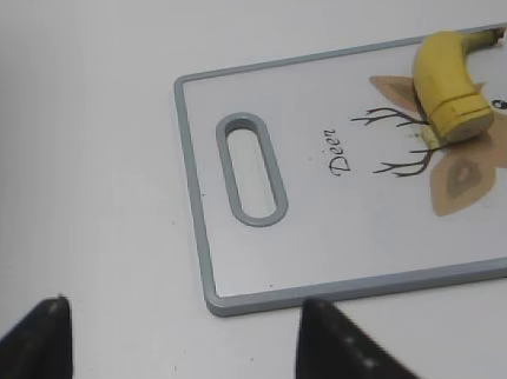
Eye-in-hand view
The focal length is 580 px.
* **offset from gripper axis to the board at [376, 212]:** right: 13.3cm, down: 7.9cm
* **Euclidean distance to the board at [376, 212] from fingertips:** 30.1cm
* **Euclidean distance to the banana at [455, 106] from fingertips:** 35.3cm
